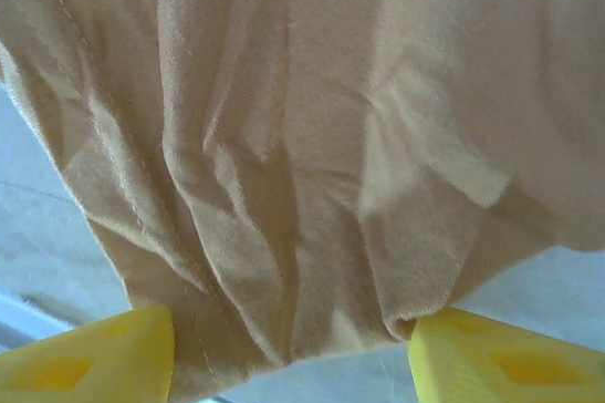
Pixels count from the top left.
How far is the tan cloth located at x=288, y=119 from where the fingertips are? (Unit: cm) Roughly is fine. 4 cm
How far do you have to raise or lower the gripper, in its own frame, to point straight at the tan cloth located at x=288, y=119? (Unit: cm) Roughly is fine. 4 cm up
